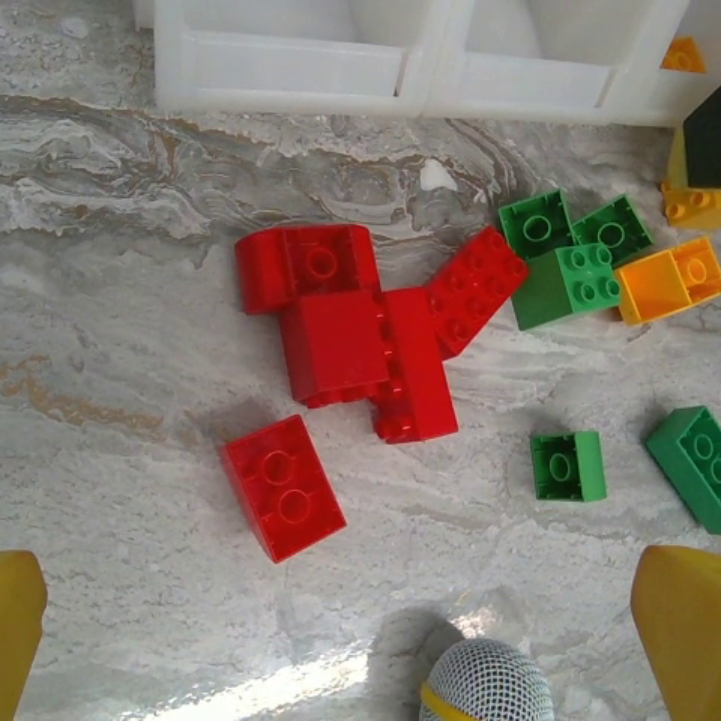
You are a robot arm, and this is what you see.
**Question:** How wide is the red lego at (x=275, y=469), so I know how far to open the claw?
**Answer:** In reality, the red lego at (x=275, y=469) is 3.3 cm wide.

**Question:** Work out how long the red lego at (x=275, y=469) is.
**Answer:** A ruler laid along the red lego at (x=275, y=469) would read about 4.7 cm.

**Question:** Which object, the green brick at (x=688, y=443) or the red lego at (x=275, y=469), has more distance to the camera?
**Answer:** In terms of distance to the camera, between the green brick at (x=688, y=443) and the red lego at (x=275, y=469) the larger belongs to the green brick.

